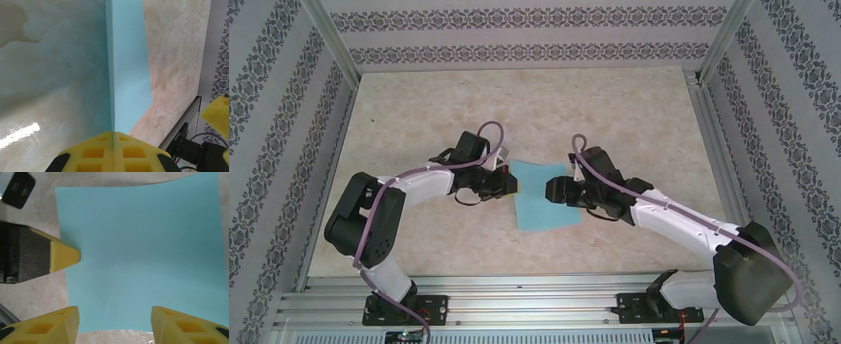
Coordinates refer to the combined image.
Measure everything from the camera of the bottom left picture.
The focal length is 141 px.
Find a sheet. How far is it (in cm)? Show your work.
Position in the image: (143, 251)
Opposite edges: (136, 187), (150, 331)
Span in the image = √((150 − 136)² + (331 − 187)²) = 145 px
Actual span ≈ 20.4 cm
Depth = focal length × actual span ÷ span in the image = 141 × 20.4 ÷ 145 = 19.8 cm
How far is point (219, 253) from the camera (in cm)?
14.9
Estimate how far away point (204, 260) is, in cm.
15.6
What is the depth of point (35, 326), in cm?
6.9
